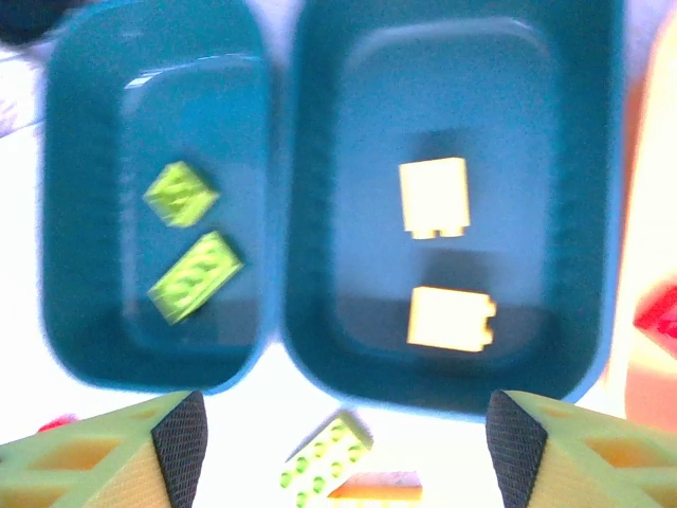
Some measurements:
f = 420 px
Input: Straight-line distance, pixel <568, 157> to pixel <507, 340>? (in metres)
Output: My estimate is 0.113 metres.
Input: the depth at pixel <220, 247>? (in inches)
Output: It's roughly 11.4 inches from the lens.
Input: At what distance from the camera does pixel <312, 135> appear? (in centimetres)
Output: Looks like 25.1 centimetres.
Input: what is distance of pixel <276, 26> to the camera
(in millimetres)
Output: 296 millimetres from the camera.
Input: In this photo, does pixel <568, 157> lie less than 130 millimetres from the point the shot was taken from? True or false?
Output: false
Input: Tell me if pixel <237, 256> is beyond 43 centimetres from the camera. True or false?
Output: false
